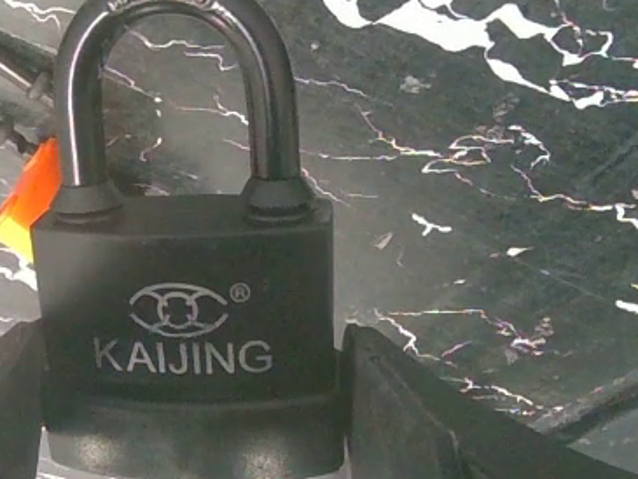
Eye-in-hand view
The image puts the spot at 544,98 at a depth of 236 mm.
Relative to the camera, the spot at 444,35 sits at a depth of 219 mm.
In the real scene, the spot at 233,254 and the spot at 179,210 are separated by 15 mm, point to point.
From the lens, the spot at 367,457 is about 137 mm away.
